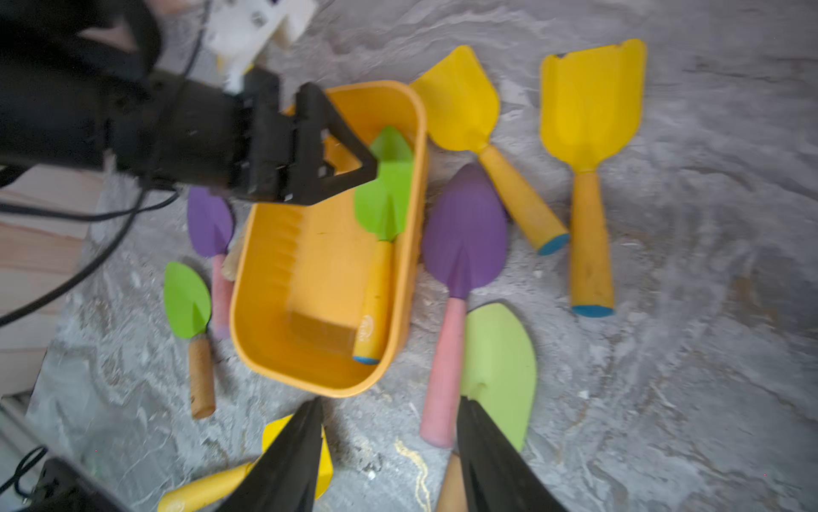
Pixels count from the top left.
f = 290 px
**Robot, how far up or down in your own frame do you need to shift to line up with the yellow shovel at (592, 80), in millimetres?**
101 up

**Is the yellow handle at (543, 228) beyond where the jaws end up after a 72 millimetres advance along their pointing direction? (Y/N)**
Y.

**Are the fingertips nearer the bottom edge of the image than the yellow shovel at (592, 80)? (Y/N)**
Y.

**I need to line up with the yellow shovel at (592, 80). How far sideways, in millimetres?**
164 right

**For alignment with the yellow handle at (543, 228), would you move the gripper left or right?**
right

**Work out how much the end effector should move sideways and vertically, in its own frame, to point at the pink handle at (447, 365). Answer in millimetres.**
41 right, then 85 down

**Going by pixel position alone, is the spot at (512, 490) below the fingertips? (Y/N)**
Y.

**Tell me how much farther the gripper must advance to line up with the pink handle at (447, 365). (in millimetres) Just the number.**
101

